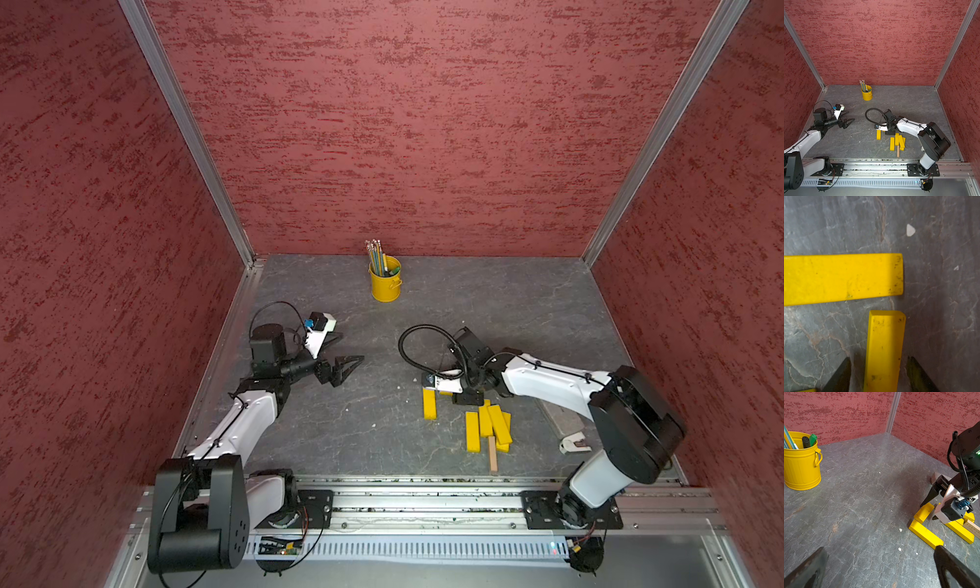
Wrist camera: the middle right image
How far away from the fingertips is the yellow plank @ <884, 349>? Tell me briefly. I'd put it at 1.9 cm.
